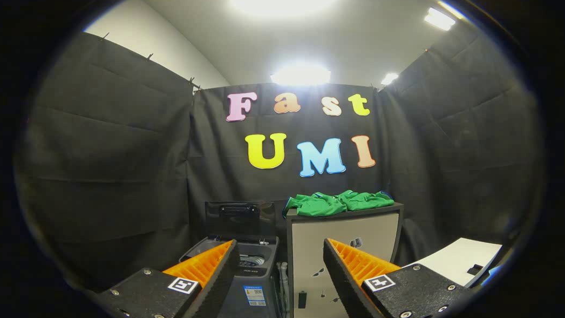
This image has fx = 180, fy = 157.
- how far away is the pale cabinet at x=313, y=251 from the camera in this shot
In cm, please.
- roughly 49.2 cm
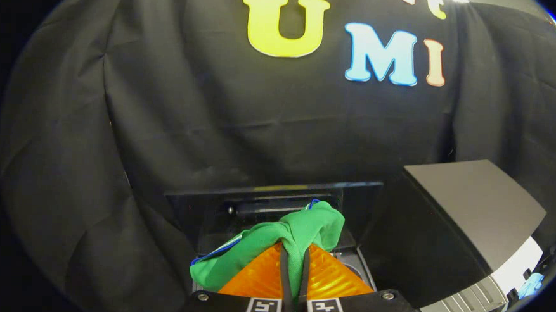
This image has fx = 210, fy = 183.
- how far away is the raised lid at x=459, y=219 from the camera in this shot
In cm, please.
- roughly 21.8 cm
